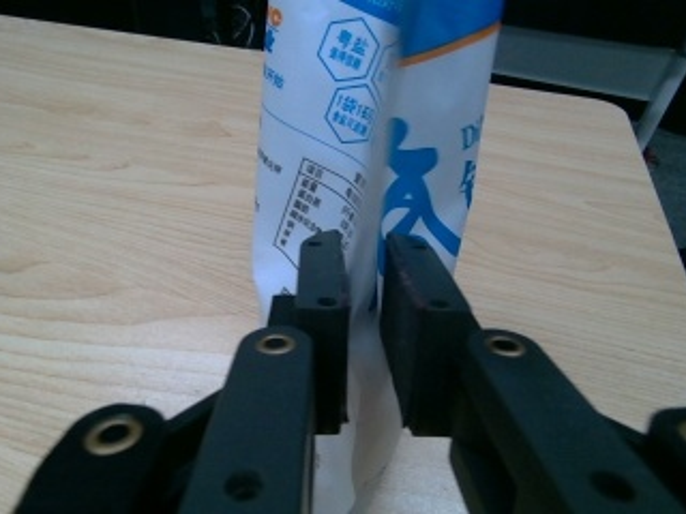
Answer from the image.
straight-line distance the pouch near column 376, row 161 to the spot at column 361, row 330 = 38 millimeters
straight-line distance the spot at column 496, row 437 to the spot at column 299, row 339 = 31 millimeters
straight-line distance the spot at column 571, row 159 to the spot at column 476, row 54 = 275 millimeters
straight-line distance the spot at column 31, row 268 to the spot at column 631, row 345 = 292 millimeters
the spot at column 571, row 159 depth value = 333 millimeters
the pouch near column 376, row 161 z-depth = 99 millimeters
